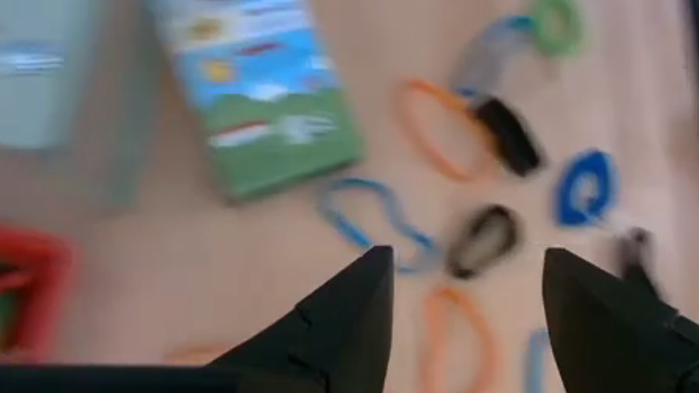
[request] Is the gripper currently to the right of the red basket located at (25, 248), so that it must move left?
[reply] Yes.
[request] lateral delta fingertips to the black clip located at (494, 219)
(Unit: cm)
[reply] Right by 3.7 cm.
[request] Would a 40 cm advance of the TCP along its approach vector fall short of the black clip located at (494, 219)?
[reply] No.
